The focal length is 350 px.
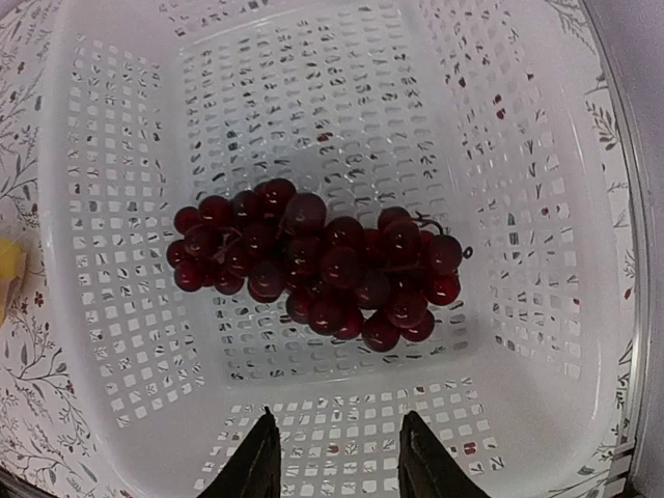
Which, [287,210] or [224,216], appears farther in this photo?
[224,216]

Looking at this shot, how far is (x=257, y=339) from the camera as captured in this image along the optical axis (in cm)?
23.8

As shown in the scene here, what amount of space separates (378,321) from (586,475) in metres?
0.26

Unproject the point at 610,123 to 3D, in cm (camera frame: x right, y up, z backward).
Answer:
(21.1, 9.3, -20.0)

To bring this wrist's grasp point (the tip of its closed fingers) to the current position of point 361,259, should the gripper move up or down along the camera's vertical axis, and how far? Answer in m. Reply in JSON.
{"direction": "up", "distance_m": 0.046}

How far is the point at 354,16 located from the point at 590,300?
239mm

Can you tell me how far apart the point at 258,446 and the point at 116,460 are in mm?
141

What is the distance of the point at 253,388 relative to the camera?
241 millimetres

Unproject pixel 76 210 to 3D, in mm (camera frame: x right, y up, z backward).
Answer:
(-144, 20, -161)

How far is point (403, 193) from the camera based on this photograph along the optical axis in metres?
0.22

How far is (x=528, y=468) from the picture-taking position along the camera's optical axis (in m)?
0.12

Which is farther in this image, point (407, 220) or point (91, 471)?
point (91, 471)

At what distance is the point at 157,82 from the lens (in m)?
0.23

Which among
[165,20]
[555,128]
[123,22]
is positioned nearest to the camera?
[555,128]

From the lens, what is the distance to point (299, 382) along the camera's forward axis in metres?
0.24

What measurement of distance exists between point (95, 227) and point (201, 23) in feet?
0.63

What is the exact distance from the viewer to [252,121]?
0.23 meters

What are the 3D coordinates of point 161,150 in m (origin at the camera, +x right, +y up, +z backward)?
(-0.126, 0.070, -0.232)

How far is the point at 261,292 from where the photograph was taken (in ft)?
0.58

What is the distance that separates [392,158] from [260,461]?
0.634ft

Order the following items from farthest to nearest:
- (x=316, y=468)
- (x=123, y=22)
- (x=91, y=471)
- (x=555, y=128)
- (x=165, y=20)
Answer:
(x=91, y=471) > (x=165, y=20) > (x=123, y=22) > (x=316, y=468) > (x=555, y=128)

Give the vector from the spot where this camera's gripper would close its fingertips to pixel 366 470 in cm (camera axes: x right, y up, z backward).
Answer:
(1.5, -5.7, -5.6)

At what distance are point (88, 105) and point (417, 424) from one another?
0.791 feet

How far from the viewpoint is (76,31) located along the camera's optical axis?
159 mm

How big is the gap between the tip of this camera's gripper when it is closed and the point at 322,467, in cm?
8.9

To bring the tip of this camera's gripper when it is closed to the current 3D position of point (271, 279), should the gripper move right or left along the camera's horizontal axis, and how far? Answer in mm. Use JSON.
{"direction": "left", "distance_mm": 33}

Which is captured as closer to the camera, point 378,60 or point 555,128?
point 555,128
